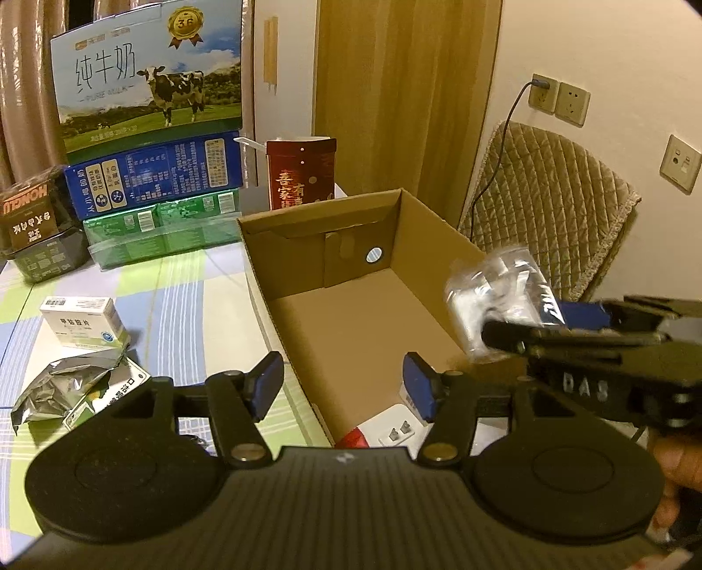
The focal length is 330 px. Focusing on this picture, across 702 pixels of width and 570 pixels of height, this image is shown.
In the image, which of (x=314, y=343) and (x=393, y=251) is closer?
(x=314, y=343)

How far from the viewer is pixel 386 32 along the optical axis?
53.7cm

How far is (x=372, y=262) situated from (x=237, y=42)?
1.153ft

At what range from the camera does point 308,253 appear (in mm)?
392

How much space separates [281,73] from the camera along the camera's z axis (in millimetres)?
747

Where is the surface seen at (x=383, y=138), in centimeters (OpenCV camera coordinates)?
(8.1, -33.8, 71.0)

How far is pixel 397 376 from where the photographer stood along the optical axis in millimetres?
345

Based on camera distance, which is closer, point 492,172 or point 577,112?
point 577,112

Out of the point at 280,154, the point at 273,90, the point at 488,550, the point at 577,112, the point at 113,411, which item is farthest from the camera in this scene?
the point at 273,90

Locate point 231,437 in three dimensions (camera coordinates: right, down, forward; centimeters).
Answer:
(-2.6, 3.5, 6.6)

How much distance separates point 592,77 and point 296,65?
2.195ft

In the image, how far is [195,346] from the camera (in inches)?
13.91

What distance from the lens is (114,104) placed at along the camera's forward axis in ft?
0.962

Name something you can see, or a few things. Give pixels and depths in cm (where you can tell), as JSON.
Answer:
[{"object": "silver foil pouch", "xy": [62, 386]}, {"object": "white medicine box", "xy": [84, 322], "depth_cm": 29.1}, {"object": "red box", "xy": [301, 173], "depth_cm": 44.9}, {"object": "open cardboard box", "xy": [369, 316], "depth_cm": 40.7}, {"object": "red packet", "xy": [353, 439], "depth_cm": 25.5}, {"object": "white plug adapter", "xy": [395, 428], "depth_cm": 26.4}]

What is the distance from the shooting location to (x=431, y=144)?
775 millimetres

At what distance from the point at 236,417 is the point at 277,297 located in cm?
34.4

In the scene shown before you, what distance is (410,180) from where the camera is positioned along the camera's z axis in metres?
0.820

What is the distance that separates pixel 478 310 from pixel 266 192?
44.1 cm
